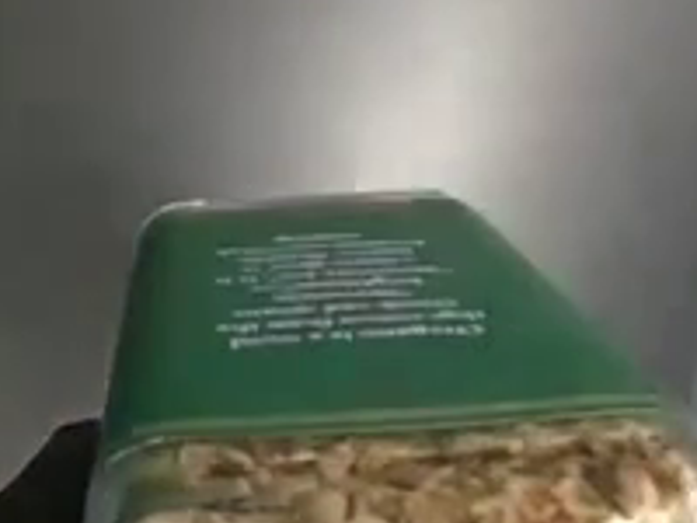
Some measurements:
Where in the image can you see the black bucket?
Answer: I can't spot any black bucket.
